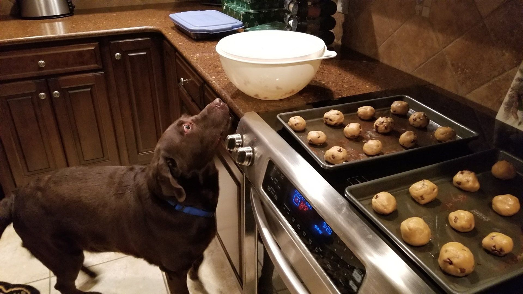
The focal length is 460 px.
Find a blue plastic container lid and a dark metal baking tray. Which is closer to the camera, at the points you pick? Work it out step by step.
Blue plastic container lid: at (205, 21), depth ≈ 173.7 cm
Dark metal baking tray: at (370, 131), depth ≈ 102.8 cm
Depths: 102.8 < 173.7
Answer: dark metal baking tray
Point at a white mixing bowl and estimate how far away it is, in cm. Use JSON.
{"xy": [272, 63], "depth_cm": 105.5}
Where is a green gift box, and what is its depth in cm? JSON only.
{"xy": [253, 14], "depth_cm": 173.3}
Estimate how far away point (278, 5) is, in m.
1.756
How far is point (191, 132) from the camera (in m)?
1.231
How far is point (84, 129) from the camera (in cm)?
198.9
